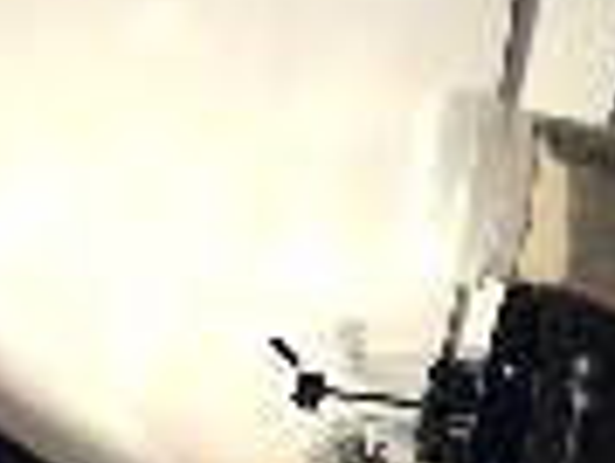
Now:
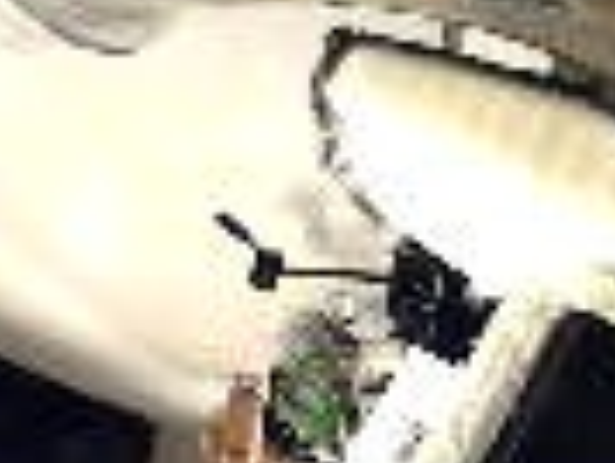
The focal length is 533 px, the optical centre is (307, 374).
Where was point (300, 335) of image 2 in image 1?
[332, 453]
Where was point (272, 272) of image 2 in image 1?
[314, 392]
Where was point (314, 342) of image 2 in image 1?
[345, 460]
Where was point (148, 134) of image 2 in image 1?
[218, 263]
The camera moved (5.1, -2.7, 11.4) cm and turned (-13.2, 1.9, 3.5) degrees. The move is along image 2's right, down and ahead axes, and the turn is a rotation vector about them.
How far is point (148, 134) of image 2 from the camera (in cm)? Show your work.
Same point in image 1: (218, 263)
Lens distortion: too large to triangulate
Depth by eye ≈ 96.2 cm
